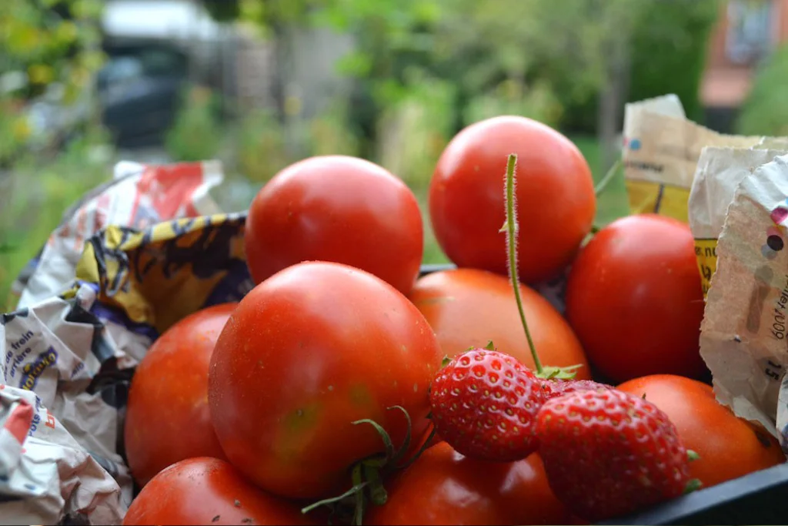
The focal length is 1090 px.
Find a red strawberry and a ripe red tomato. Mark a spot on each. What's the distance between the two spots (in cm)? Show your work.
Red strawberry: at (487, 405), depth ~ 27.5 cm
Ripe red tomato: at (319, 375), depth ~ 28.0 cm
Gap across the image ~ 4.3 cm
Depth gap = 28.0 - 27.5 = 0.5 cm
Total distance = sqrt(gap across the image**2 + depth gap**2) = sqrt(4.3**2 + 0.5**2) = 4.3 cm
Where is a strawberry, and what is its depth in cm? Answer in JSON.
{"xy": [610, 453], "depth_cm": 25.9}
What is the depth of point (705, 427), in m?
0.31
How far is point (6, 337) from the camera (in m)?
0.34
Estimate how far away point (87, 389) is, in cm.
36.8
